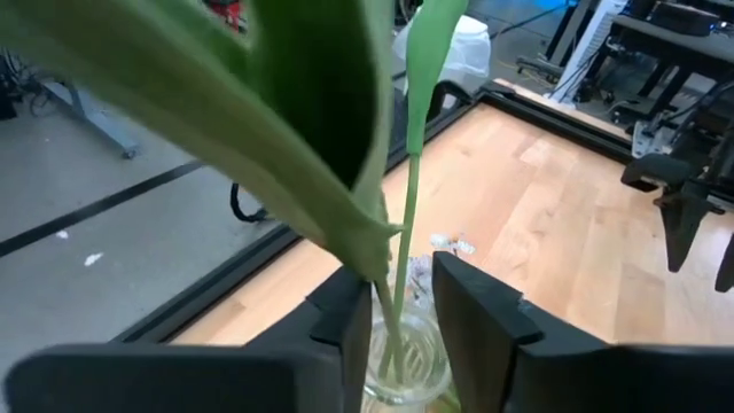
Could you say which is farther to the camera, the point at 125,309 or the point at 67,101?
the point at 67,101

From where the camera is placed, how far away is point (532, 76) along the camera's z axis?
357.8cm

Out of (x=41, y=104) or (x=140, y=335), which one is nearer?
(x=140, y=335)

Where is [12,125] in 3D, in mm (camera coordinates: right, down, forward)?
(-1697, -399, 1744)

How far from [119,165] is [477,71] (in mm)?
2041

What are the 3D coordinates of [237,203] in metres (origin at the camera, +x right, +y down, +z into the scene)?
(-0.516, -0.024, 1.450)

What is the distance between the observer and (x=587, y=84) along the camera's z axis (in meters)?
3.396

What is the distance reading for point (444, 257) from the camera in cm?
10.2

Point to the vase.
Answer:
(401,373)

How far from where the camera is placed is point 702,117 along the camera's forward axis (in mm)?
567

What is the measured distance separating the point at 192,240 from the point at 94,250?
0.323m

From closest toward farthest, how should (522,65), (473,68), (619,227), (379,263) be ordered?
(379,263) → (619,227) → (473,68) → (522,65)

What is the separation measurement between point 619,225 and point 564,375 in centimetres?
56.7

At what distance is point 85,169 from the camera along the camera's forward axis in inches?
63.79

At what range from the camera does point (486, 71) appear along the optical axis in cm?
234.9

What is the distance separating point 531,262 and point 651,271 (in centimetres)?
16.5

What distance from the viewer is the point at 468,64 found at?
2.278 m

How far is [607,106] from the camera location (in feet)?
11.020
